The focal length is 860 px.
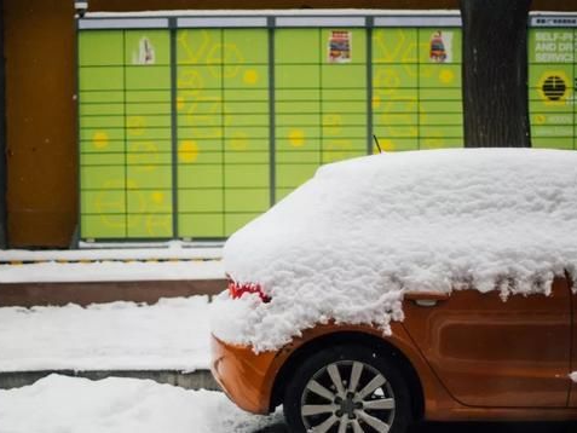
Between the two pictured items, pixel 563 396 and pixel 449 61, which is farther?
pixel 449 61

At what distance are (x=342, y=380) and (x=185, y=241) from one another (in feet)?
23.0

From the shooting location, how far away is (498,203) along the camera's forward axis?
17.9ft

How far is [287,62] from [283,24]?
513 mm

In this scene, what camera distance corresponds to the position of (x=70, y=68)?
12.2m

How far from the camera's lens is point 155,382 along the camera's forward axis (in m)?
6.98

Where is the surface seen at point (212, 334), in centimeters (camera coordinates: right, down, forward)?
(-49, 76, 556)

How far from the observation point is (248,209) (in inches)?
474

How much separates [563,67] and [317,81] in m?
3.44

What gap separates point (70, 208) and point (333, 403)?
25.9 ft

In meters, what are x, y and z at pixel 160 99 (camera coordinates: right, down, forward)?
(-1.79, -1.63, 11.99)

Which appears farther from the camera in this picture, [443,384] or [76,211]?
[76,211]

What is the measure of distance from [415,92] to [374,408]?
24.8 feet

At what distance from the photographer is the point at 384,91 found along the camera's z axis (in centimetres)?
1205

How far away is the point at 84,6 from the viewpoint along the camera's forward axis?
11784 millimetres

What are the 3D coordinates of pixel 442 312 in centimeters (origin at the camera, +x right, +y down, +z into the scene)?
(92, 57, 515)

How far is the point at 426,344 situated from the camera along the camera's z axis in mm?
5143

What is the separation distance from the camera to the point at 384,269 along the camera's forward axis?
5.16 meters

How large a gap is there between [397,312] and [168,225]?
23.9ft

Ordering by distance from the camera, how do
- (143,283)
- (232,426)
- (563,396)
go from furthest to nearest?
1. (143,283)
2. (232,426)
3. (563,396)

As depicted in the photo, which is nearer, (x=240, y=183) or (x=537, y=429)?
(x=537, y=429)

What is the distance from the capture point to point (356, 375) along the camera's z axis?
204 inches

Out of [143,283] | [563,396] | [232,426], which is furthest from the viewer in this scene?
[143,283]
